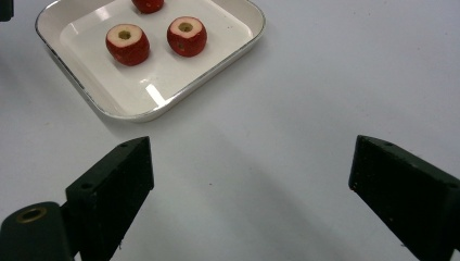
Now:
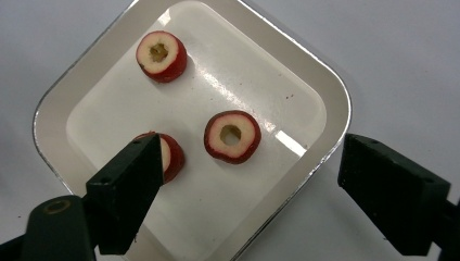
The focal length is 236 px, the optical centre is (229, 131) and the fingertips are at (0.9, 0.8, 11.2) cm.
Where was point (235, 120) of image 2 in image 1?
[190, 20]
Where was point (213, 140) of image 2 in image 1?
[173, 28]
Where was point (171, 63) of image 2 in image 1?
out of view
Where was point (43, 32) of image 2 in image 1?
out of view
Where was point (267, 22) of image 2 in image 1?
out of view
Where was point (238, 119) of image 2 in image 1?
[191, 20]
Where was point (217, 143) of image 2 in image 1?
[176, 29]
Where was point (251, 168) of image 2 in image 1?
[198, 61]
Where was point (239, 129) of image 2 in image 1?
[192, 25]
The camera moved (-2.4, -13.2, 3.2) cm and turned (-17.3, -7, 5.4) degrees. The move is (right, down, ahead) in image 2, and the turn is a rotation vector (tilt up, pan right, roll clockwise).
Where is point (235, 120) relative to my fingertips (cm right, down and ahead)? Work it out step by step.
Same point in image 1: (190, 20)
Lens distortion: small
Corrected for the turn = (190, 20) rotated by (17.3, 7, -5.4) degrees = (198, -78)
Parallax in y = -78 - 120 = -198 px
Pixels from centre = -78 - 131 = -209 px
Depth = (focal length * move down - pixels from centre * move ahead) / parallax = (236 * (-13.2) - (-209) * 3.2) / (-198) = (-3115.2 - (-668.8)) / (-198) = -2446.4 / (-198) = 12.4 cm
Right of the camera = (x - centre x) * depth / focal length = (235 - 229) * 12.4 / 236 = 0.3 cm
Down from the camera = (y - centre y) * depth / focal length = (120 - 131) * 12.4 / 236 = -0.6 cm
From the fingertips = (right, down, depth) - fingertips = (0.3, -0.6, 12.4) - (0.9, 0.8, 11.2) = (-0.6, -1.4, 1.2) cm
Between the fingers? no
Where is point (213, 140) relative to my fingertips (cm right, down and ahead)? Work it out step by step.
Same point in image 1: (173, 28)
Lens distortion: small
Corrected for the turn = (173, 28) rotated by (17.3, 7, -5.4) degrees = (180, -63)
Parallax in y = -63 - 140 = -203 px
Pixels from centre = -63 - 131 = -194 px
Depth = (focal length * move down - pixels from centre * move ahead) / parallax = (236 * (-13.2) - (-194) * 3.2) / (-203) = (-3115.2 - (-620.8)) / (-203) = -2494.4 / (-203) = 12.3 cm
Right of the camera = (x - centre x) * depth / focal length = (213 - 229) * 12.3 / 236 = -0.8 cm
Down from the camera = (y - centre y) * depth / focal length = (140 - 131) * 12.3 / 236 = 0.5 cm
From the fingertips = (right, down, depth) - fingertips = (-0.8, 0.5, 12.3) - (0.9, 0.8, 11.2) = (-1.7, -0.3, 1.1) cm
Between the fingers? maybe
